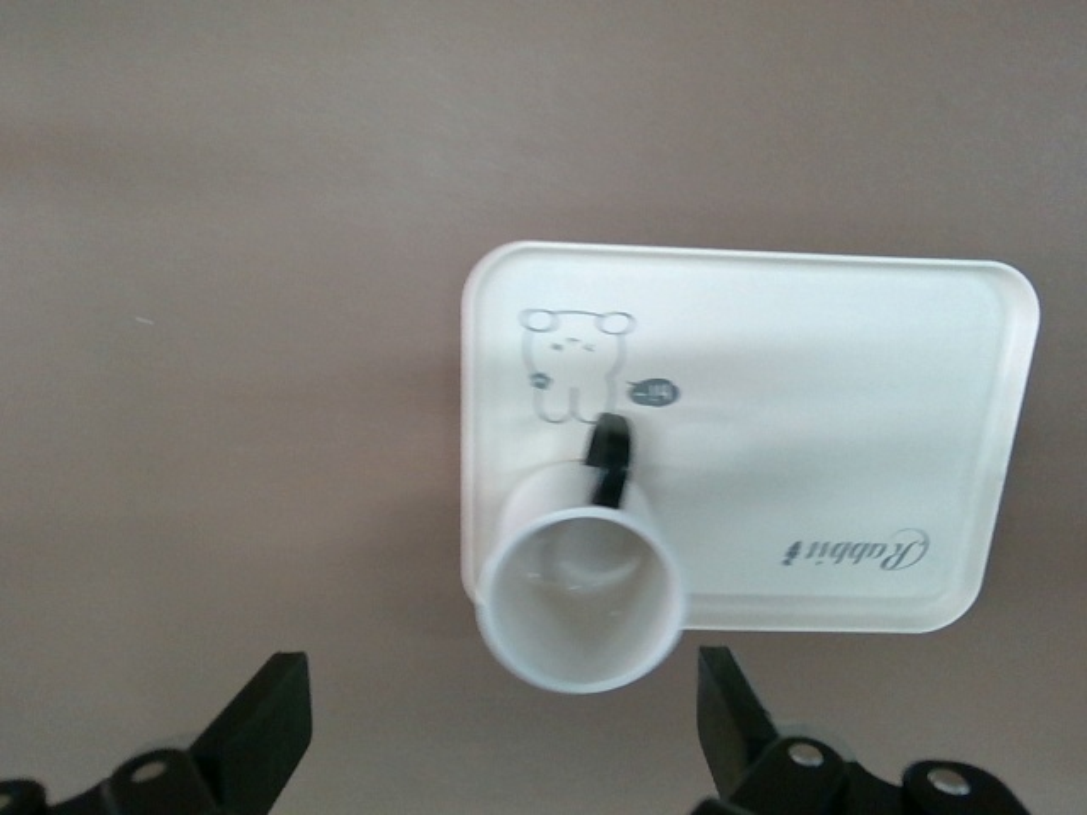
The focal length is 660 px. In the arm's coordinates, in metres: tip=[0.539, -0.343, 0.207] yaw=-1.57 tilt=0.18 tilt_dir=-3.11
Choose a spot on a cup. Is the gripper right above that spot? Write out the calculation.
Cup: at (583, 598)
Spot straight below the gripper: (527, 424)
Gap right in the picture ≈ 0.031 m
Gap up in the picture ≈ -0.105 m
Picture right, in the arm's axes = (cos(yaw), sin(yaw)) = (cos(-1.57), sin(-1.57)) = (0.001, -1.000)
Picture up, in the arm's axes = (-sin(yaw), cos(yaw)) = (1.000, 0.001)
Move = gap right × picture right + gap up × picture up = 0.031 × (0.001, -1.000) + (-0.105) × (1.000, 0.001) = (-0.105, -0.031) m
Target = tip + move = (0.539, -0.343) + (-0.105, -0.031) = (0.434, -0.374) m
Length of the move = √((-0.105)² + (-0.031)²) = 0.109 m
Lined up (within 0.02 m)? 0.109 ≥ 0.02, so no
